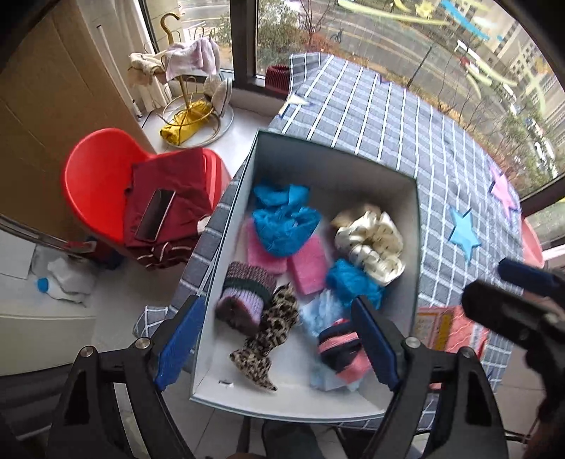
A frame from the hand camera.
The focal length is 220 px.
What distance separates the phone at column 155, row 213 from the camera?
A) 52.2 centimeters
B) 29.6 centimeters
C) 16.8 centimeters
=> A
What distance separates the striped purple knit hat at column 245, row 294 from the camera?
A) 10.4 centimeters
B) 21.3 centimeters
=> B
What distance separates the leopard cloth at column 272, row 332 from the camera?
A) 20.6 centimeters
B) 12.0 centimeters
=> A
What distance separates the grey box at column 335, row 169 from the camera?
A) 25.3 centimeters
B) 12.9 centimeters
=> A
